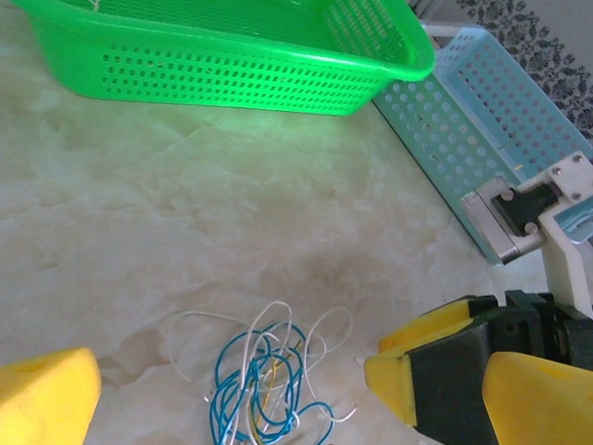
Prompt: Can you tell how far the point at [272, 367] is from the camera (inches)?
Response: 10.1 in

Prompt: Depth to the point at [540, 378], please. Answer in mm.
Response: 77 mm

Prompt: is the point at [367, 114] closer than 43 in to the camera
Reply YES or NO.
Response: YES

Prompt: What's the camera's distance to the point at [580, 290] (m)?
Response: 0.169 m

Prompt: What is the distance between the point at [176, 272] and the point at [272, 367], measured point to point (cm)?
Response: 9.2 cm

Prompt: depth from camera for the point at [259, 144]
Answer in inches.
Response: 14.2 in

